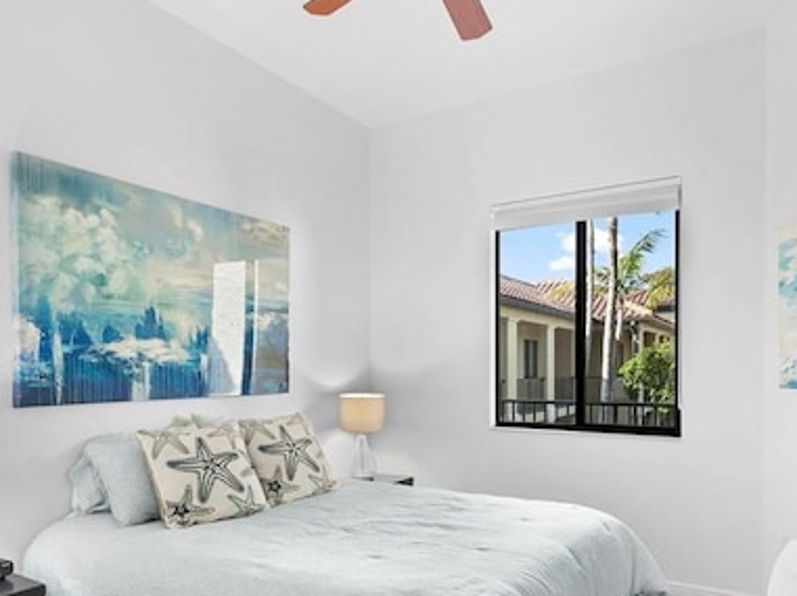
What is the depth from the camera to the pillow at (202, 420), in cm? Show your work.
Edges: (169, 422), (235, 421)
Physical size across the view ~ 31.7 cm
Size in the image = sqrt((235 - 169)**2 + (422 - 421)**2) = 66 px
Focal length ~ 630 px
Distance = focal length * physical size / size in the image = 630 * 31.7 / 66 = 302.6 cm
